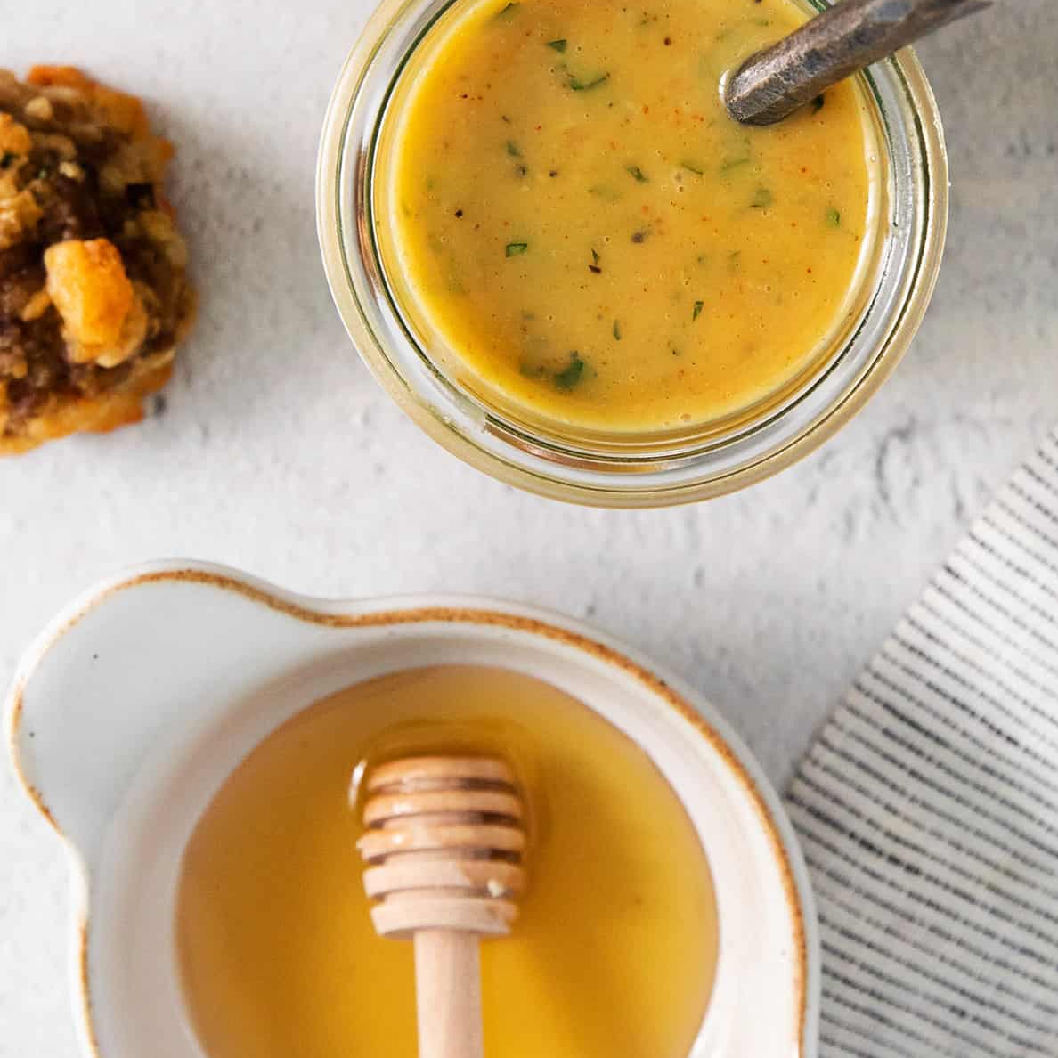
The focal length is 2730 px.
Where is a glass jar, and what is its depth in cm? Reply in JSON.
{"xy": [592, 452], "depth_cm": 36.3}
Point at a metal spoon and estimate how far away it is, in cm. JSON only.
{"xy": [876, 20], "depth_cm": 29.8}
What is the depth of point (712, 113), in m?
0.36
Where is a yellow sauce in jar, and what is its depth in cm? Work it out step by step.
Position in the image: (620, 194)
Edge pixels: (436, 21), (811, 366)
Size in pixels = sqrt((811 - 436)**2 + (366 - 21)**2) = 510 px
Real size ~ 6.8 cm
Distance = focal length * real size / size in pixels = 2730 * 6.8 / 510 = 36.4 cm
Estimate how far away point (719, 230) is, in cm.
36.2
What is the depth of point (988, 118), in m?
0.41
